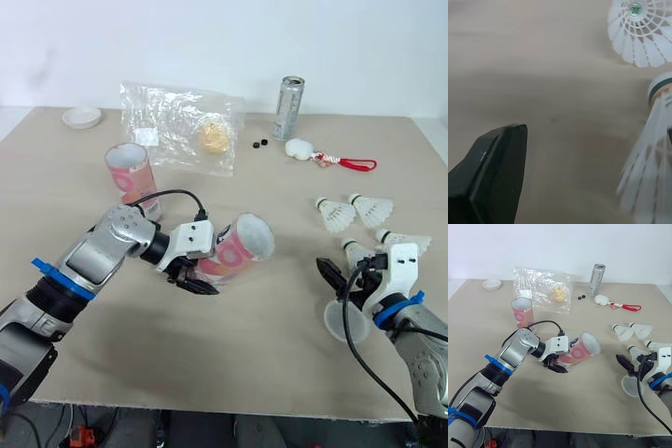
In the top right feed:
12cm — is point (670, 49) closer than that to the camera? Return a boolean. False
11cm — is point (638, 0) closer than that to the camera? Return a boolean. False
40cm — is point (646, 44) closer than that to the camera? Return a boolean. True
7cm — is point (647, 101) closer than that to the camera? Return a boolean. False
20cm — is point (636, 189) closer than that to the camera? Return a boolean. True
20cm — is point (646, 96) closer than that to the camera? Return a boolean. True
